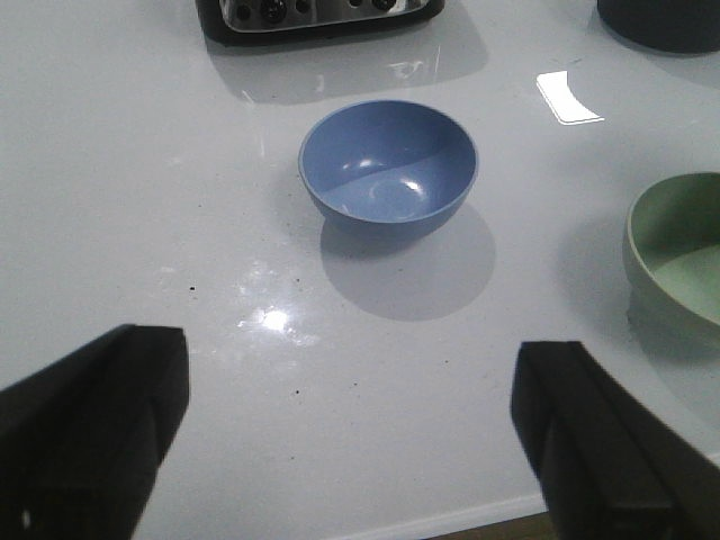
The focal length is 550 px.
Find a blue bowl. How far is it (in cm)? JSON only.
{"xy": [388, 168], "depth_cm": 47.7}
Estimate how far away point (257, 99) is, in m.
0.55
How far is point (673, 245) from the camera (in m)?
0.40
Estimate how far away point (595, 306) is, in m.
0.39
